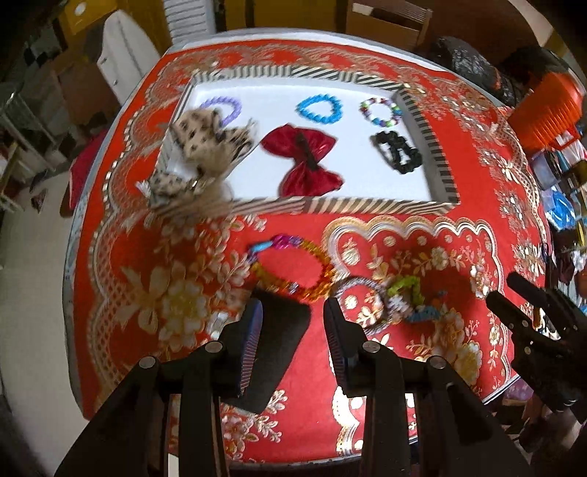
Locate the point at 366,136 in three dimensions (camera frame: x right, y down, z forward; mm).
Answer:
(95, -144, 260)

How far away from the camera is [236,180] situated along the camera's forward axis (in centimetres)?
22.5

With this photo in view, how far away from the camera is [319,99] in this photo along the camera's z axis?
10.65 inches

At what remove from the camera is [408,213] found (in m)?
0.23

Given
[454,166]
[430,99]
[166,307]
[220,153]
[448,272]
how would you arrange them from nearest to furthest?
[220,153] → [166,307] → [448,272] → [454,166] → [430,99]

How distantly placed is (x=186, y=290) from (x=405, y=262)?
221 mm

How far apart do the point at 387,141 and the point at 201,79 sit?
0.922ft

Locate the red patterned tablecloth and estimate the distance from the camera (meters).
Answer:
(367, 257), 0.215 meters

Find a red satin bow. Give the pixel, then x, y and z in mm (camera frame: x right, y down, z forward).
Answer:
(301, 161), at (7, -90, 227)

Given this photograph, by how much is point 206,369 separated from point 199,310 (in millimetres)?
136

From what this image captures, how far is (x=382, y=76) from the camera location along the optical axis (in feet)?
1.07

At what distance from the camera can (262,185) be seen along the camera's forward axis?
0.739 feet

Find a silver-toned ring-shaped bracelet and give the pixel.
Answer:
(361, 304)

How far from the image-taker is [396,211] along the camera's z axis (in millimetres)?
221

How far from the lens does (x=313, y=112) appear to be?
264mm

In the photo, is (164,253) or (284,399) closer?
(284,399)

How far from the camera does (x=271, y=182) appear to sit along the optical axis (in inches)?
8.93

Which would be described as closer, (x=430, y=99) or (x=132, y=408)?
(x=132, y=408)

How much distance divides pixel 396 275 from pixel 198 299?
194mm

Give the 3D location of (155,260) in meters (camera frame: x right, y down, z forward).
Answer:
(-0.140, 0.014, 0.196)

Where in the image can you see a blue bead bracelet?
(319, 110)

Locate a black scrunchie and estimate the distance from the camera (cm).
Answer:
(398, 154), 23.7 cm

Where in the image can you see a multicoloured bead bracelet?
(379,112)
